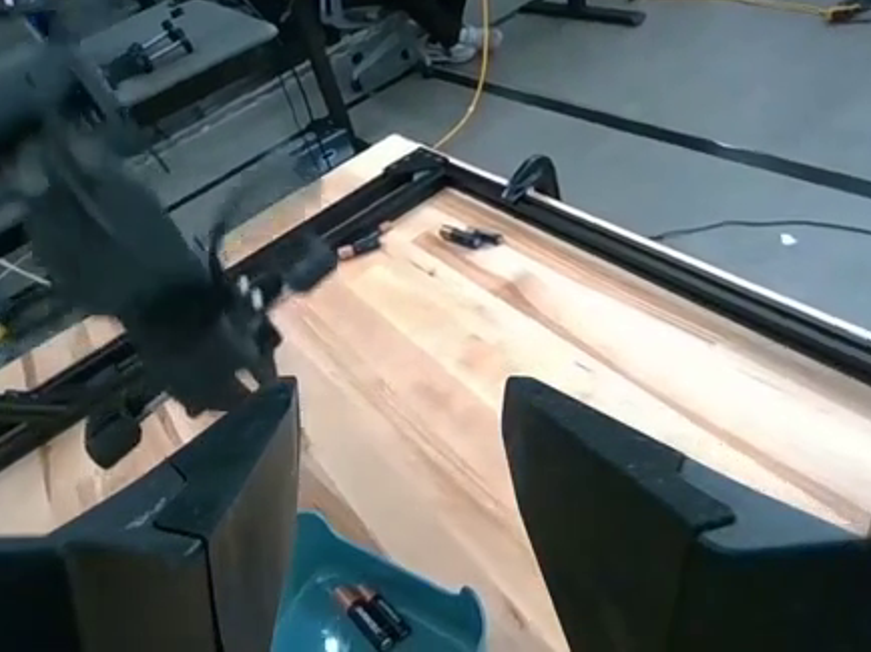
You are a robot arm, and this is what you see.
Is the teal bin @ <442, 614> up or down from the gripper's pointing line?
Shift down.
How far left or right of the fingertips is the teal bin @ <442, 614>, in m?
For the teal bin @ <442, 614>: 0.044 m right.
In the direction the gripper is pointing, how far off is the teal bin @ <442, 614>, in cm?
Approx. 20.1 cm.
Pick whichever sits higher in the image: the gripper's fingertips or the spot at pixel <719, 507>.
In the image, the gripper's fingertips appear higher than the spot at pixel <719, 507>.
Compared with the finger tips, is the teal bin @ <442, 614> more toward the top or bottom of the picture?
The teal bin @ <442, 614> is nearer the bottom of the picture than the finger tips.
